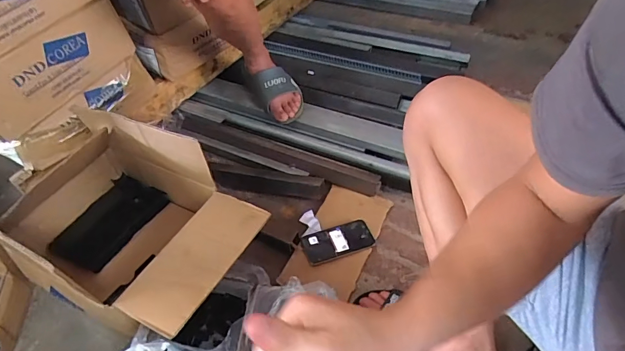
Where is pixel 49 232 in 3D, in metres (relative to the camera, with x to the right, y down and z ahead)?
(-0.568, 0.122, 0.852)

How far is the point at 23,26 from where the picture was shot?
670 millimetres

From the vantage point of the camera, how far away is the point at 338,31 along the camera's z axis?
1321 mm

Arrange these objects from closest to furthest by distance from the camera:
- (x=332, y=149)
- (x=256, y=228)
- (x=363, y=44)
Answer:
(x=256, y=228), (x=332, y=149), (x=363, y=44)

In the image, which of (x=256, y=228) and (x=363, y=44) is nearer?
(x=256, y=228)

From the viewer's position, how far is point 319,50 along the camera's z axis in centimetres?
127.7

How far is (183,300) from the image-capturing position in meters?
0.62

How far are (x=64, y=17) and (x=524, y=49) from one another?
4.240ft

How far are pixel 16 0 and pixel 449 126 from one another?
0.72 meters

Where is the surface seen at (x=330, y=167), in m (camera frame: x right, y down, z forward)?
(0.042, -0.019, 0.966)

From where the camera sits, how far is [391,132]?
98.0cm

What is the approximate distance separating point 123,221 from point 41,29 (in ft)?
1.38

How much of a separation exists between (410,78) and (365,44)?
220 millimetres

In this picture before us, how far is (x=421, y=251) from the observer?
2.742 feet

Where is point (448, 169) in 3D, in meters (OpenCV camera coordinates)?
(0.179, -0.009, 0.537)

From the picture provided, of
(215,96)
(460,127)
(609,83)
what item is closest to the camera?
(609,83)

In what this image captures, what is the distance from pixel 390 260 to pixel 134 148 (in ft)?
1.90

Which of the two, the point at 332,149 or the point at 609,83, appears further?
the point at 332,149

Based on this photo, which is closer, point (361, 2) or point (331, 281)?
point (331, 281)

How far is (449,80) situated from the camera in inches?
21.96

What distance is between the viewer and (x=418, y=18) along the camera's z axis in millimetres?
1541

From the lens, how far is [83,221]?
899 millimetres

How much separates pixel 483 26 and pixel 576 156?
4.092ft
